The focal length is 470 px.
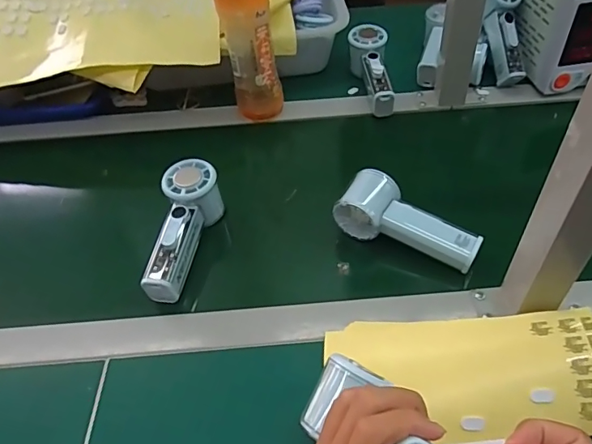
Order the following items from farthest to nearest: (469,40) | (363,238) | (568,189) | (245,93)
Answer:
(245,93)
(469,40)
(363,238)
(568,189)

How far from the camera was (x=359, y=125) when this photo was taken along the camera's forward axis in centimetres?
74.3

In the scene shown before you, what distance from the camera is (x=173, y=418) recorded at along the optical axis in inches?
16.09

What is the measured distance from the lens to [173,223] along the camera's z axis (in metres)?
0.487

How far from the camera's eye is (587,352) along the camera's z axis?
0.356m

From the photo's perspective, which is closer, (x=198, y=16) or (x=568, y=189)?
(x=568, y=189)

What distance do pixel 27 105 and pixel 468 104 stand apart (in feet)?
2.053

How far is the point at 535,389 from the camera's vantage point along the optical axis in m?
0.353

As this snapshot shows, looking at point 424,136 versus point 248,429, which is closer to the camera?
point 248,429

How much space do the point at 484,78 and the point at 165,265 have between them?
1.688 ft

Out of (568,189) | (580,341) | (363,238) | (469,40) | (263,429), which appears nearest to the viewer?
(568,189)

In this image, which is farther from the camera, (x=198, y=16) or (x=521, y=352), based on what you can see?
(x=198, y=16)

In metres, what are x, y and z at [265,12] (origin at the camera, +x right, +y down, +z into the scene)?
(-0.035, -0.246, 0.555)

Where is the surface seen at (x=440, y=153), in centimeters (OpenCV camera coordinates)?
(24.1, -11.4, 75.9)

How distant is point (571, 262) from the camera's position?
0.357 metres

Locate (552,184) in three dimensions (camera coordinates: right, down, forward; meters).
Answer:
(0.190, -0.028, 0.331)

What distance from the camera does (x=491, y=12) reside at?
25.40 inches

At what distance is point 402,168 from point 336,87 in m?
0.174

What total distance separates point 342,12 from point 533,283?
0.488 m

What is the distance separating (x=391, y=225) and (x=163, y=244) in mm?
230

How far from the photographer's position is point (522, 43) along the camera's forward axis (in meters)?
0.650

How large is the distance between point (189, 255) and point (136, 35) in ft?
1.068

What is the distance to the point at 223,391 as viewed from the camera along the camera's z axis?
41.9 cm
